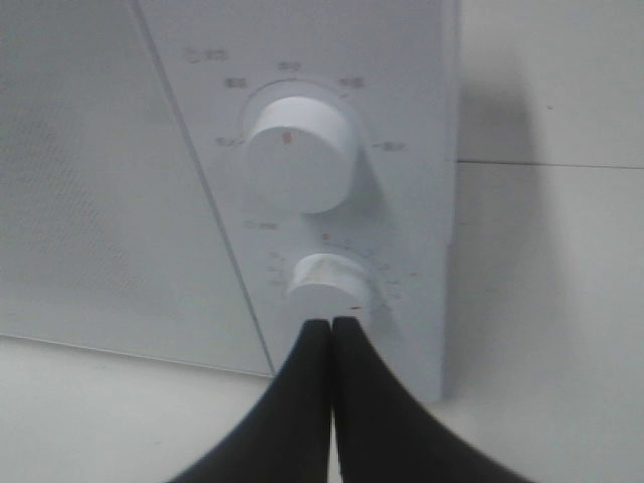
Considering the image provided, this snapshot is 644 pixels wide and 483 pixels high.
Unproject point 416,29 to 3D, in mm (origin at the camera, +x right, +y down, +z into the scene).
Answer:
(26, -54, 141)

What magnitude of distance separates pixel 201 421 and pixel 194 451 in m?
0.017

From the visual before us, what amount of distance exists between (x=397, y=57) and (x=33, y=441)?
0.301 meters

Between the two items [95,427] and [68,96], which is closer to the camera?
[68,96]

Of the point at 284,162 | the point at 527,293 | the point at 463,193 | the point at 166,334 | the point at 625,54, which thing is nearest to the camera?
the point at 284,162

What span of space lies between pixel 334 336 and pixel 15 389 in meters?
0.309

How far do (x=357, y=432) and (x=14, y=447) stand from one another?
0.306 metres

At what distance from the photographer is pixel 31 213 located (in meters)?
0.238

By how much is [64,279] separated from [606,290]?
33.4cm

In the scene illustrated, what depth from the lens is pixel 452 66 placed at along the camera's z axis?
148 mm

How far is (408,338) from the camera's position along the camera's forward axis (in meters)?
0.236

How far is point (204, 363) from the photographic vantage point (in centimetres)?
30.1

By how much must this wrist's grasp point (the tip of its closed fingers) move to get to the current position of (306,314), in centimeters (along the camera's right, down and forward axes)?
(-0.7, 0.7, 9.2)

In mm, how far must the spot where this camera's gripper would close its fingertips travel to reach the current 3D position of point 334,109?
78

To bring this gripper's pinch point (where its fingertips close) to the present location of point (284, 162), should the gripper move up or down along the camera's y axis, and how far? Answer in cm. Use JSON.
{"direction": "up", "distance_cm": 5.1}

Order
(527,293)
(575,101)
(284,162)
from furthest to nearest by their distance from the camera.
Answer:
(575,101), (527,293), (284,162)

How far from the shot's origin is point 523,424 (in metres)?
0.278

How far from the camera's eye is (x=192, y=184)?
0.654 ft

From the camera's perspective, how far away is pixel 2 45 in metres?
0.177

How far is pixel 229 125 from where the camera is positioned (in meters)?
0.176

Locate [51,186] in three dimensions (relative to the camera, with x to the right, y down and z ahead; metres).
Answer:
(-0.118, -0.016, 0.222)

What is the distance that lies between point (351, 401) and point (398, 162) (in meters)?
0.102

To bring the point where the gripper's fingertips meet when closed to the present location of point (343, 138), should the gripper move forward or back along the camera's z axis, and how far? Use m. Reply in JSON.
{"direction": "forward", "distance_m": 0.035}

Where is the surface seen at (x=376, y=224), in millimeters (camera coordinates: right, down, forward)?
(21, 0, 191)

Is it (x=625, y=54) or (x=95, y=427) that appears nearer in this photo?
(x=95, y=427)

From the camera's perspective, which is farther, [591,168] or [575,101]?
[575,101]

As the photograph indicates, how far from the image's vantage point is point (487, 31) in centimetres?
65.4
